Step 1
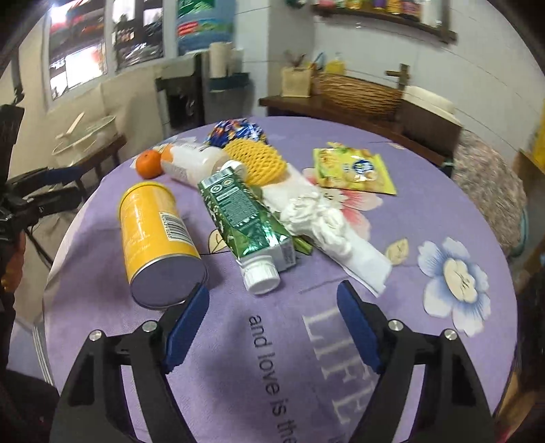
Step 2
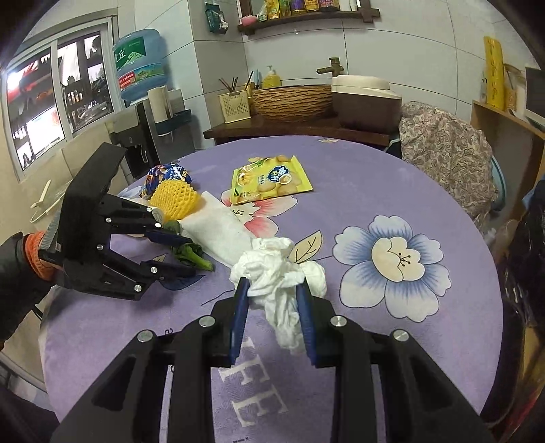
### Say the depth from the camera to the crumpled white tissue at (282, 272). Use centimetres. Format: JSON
{"value_cm": 10.7}

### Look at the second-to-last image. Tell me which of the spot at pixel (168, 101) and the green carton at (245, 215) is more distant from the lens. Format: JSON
{"value": "spot at pixel (168, 101)"}

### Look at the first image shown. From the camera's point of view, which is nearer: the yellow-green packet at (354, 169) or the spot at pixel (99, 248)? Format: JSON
{"value": "spot at pixel (99, 248)"}

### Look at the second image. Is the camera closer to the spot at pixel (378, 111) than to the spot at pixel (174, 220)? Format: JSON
{"value": false}

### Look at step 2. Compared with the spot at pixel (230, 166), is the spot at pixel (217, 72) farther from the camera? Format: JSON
{"value": true}

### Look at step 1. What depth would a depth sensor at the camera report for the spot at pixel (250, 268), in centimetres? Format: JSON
{"value_cm": 15.7}

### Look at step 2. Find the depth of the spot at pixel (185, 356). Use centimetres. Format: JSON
{"value_cm": 5.4}

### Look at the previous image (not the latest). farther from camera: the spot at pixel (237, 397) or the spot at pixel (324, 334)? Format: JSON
{"value": "spot at pixel (324, 334)"}

